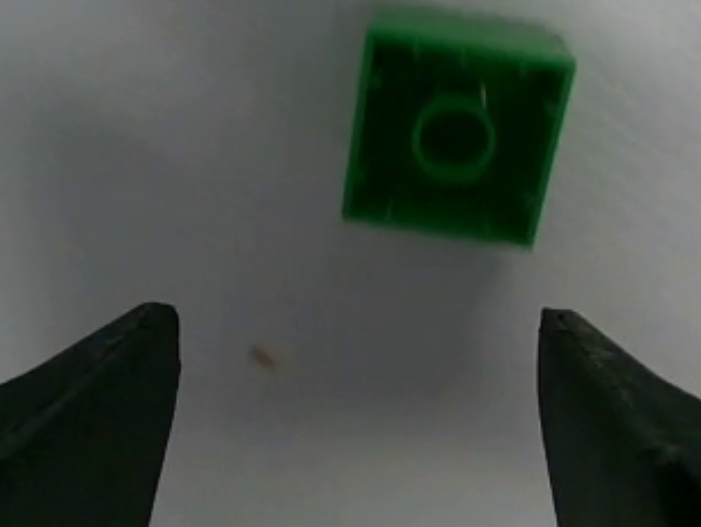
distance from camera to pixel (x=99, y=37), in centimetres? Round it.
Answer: Approximately 16 centimetres.
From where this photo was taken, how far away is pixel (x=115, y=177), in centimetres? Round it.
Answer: Approximately 17 centimetres.
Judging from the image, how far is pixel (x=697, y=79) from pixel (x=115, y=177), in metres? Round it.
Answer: Approximately 0.11 metres.
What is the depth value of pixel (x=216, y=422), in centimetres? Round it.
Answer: Approximately 19 centimetres.
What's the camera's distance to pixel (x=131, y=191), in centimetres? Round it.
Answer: Approximately 17 centimetres.
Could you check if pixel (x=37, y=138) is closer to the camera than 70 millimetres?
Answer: Nope.
